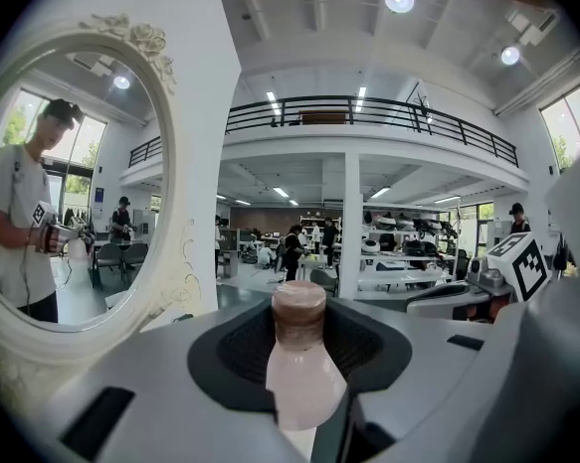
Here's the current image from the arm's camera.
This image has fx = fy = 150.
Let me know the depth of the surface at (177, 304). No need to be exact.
0.3 m
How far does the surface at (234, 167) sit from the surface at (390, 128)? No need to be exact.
3.0 m
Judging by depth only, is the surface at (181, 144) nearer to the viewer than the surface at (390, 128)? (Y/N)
Y
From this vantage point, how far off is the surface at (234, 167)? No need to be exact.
2.9 m
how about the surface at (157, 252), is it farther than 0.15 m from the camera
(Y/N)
Y
